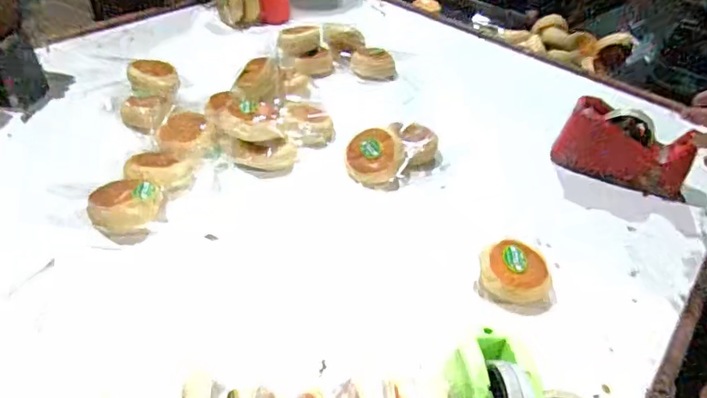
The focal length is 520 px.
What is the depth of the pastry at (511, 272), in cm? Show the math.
Edges: (477, 279), (552, 279)
Actual span ≈ 9.6 cm
Apparent span = 552 - 477 = 75 px
Depth = focal length * actual span / apparent span = 520 * 9.6 / 75 = 66.6 cm
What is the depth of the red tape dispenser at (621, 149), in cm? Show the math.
Edges: (563, 126), (690, 169)
Actual span ≈ 21.9 cm
Apparent span = sqrt((690 - 563)^2 + (169 - 126)^2) = 134 px
Depth = focal length * actual span / apparent span = 520 * 21.9 / 134 = 85.0 cm
